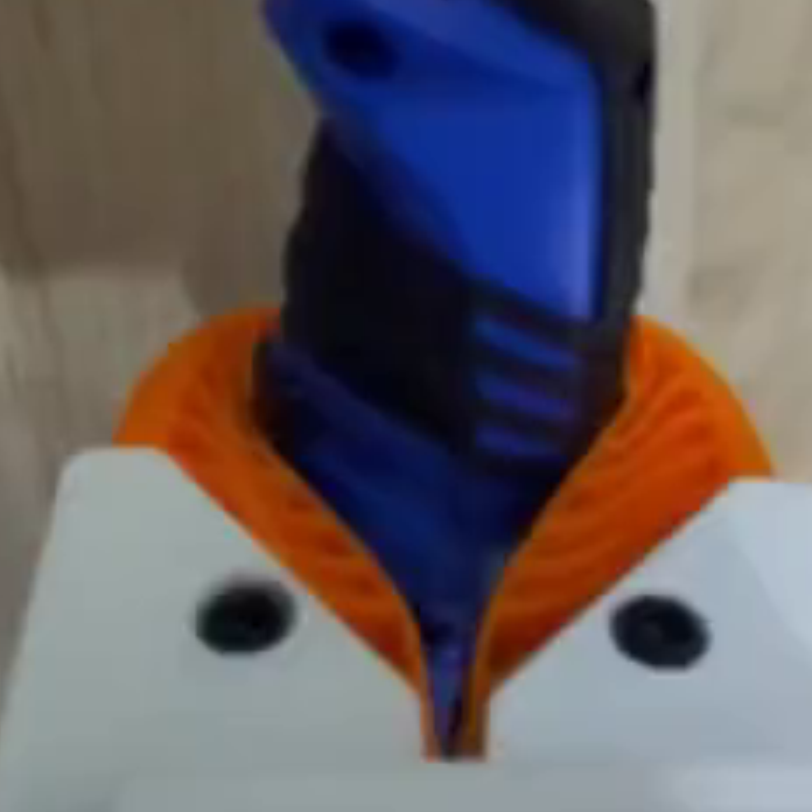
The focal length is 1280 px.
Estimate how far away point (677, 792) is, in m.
0.112
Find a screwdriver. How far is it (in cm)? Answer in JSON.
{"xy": [463, 197], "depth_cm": 15.3}
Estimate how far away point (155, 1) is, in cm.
21.5
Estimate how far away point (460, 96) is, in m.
0.148
